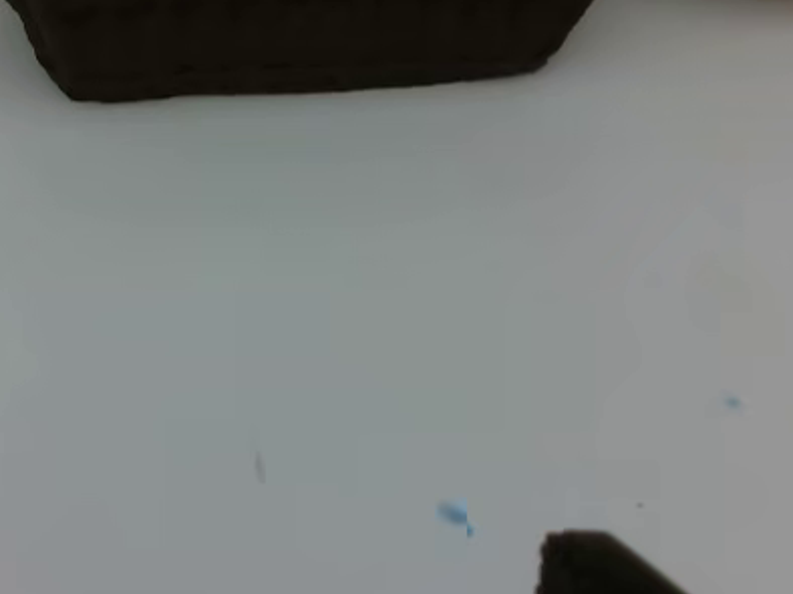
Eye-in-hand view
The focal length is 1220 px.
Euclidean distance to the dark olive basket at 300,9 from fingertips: 40.6 cm
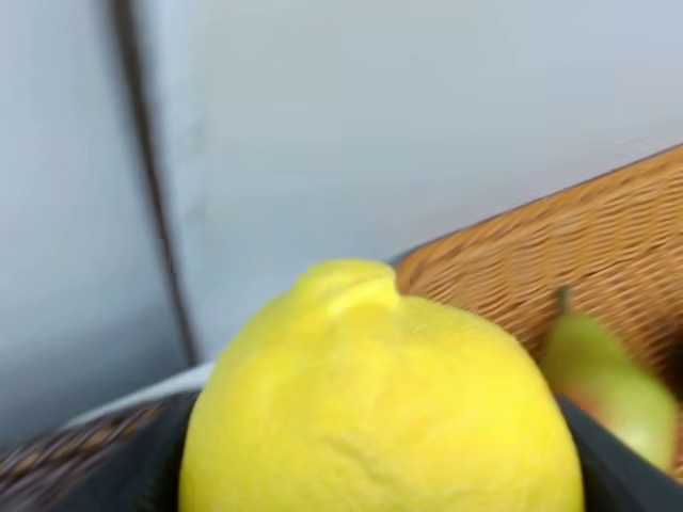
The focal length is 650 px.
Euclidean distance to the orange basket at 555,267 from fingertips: 24.6 cm
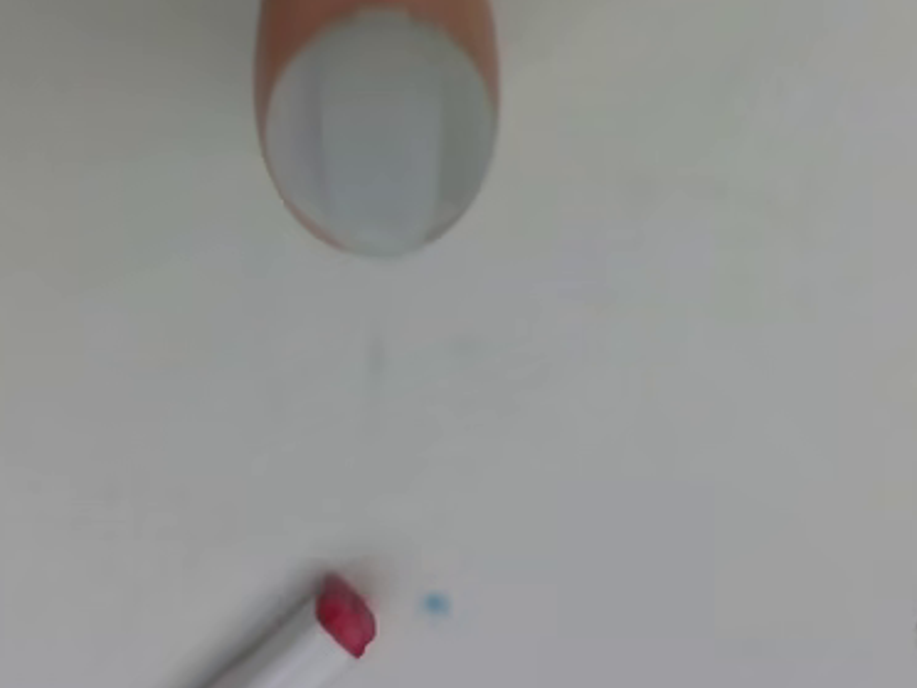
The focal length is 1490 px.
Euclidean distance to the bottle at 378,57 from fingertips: 6.1 cm
